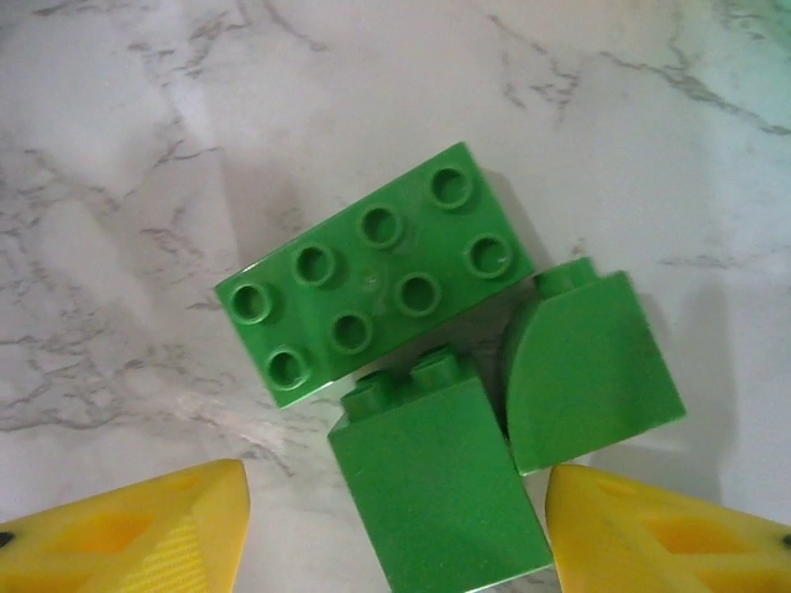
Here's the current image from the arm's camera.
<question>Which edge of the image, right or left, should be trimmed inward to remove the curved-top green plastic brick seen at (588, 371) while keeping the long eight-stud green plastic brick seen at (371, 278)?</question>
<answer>right</answer>
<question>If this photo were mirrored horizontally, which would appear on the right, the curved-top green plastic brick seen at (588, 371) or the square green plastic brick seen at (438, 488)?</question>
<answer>the square green plastic brick</answer>
